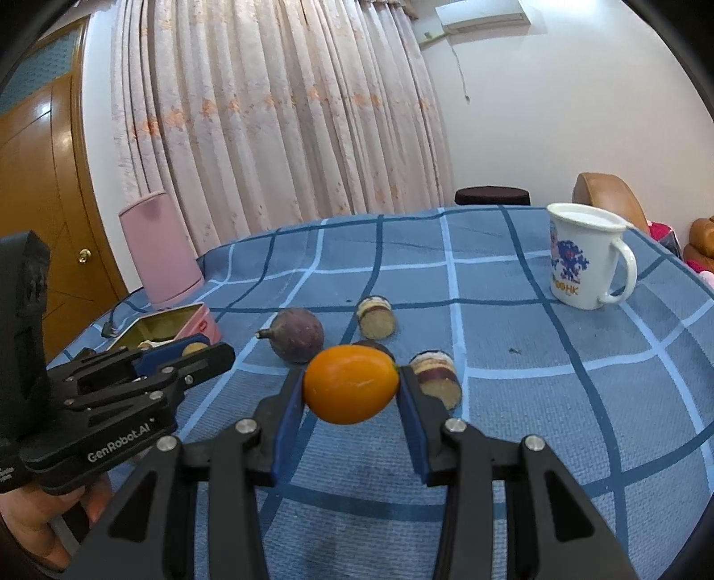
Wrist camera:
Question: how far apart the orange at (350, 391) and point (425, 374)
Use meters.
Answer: 0.07 m.

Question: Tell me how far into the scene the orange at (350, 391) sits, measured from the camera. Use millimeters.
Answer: 101 mm.

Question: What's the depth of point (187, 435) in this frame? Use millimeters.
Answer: 178 mm.

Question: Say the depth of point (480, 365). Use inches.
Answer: 7 in.

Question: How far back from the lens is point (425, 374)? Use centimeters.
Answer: 16 cm.

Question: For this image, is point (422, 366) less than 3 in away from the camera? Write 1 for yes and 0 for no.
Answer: 0

